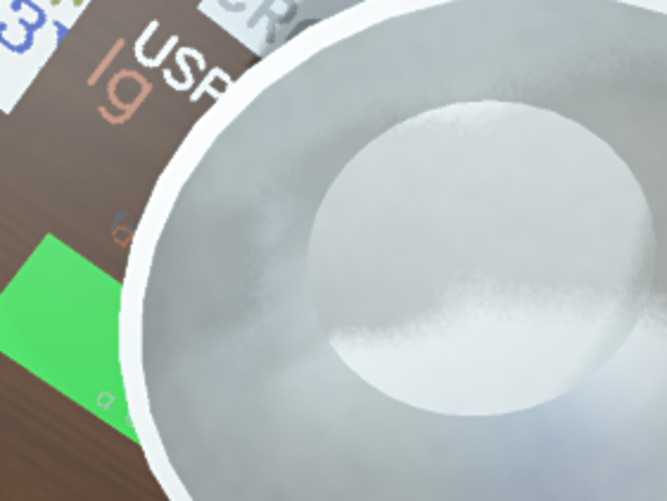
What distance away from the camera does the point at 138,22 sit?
0.170m

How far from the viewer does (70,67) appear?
6.81 inches

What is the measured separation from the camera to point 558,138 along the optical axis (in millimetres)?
174

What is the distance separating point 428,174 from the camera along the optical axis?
0.176m

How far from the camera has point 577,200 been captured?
17.8 centimetres

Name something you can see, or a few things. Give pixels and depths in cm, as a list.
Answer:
- bowl (516, 312): 18.6 cm

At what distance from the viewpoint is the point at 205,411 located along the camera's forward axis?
17.2 centimetres
